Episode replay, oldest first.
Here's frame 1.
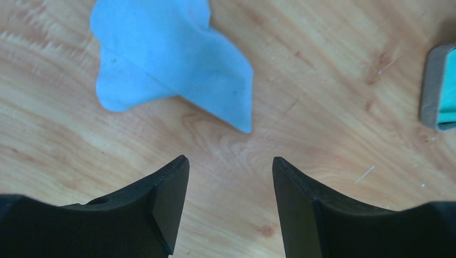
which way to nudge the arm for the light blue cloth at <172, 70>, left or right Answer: left
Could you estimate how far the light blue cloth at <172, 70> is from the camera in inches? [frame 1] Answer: 5.8
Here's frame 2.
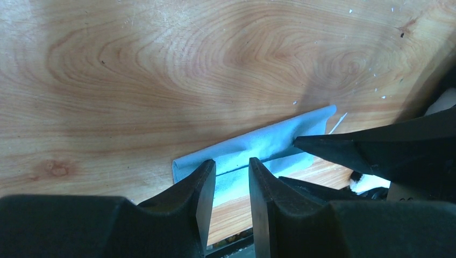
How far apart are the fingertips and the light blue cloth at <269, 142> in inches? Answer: 1.4
